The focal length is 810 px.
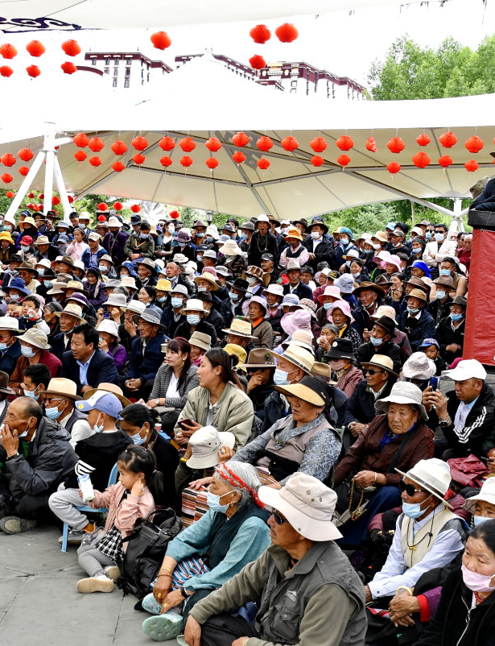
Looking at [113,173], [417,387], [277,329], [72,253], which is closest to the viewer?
[417,387]

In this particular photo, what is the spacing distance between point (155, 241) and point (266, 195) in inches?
285

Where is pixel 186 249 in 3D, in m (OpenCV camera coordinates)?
(-1.14, -1.37, 15.04)

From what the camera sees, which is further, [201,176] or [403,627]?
[201,176]

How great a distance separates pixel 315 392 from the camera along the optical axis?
5.45 metres

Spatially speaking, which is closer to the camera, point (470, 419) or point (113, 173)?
point (470, 419)

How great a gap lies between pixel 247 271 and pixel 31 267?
326 centimetres

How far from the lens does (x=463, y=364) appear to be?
19.5 ft

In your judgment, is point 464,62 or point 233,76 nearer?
point 233,76

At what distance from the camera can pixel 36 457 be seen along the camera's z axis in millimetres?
6390

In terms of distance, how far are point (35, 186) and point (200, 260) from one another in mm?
10186

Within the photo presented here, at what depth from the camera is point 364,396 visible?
6918 millimetres

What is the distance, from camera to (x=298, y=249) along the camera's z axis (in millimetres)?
13269

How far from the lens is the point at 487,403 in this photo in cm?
588

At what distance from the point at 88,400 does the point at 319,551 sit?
2926 millimetres

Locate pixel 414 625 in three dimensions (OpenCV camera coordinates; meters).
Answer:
(0.89, 1.62, 4.32)

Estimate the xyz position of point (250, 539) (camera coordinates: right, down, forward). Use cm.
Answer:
(2, 123, 458)

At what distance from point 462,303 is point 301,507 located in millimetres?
5479

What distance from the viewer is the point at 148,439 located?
6.23 meters

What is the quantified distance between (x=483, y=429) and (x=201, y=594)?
2407 mm

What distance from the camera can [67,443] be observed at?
649 cm

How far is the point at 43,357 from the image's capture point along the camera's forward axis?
8380mm

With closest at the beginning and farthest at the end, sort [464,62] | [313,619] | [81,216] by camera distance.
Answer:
1. [313,619]
2. [81,216]
3. [464,62]
